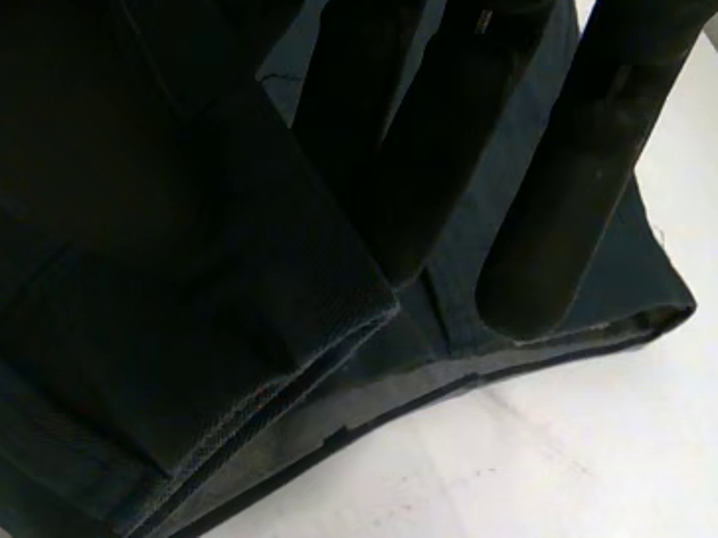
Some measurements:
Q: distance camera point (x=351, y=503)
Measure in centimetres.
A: Around 21.2 centimetres.
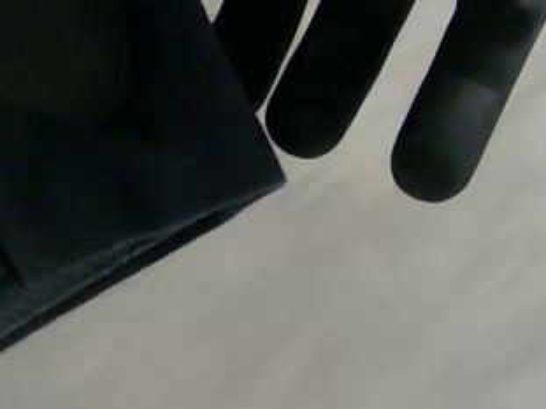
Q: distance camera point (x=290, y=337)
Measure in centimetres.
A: Around 46.6 centimetres.
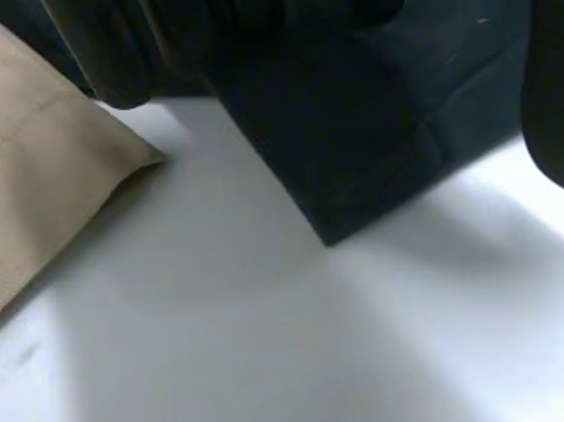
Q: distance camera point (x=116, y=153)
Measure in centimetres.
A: Around 17.6 centimetres.
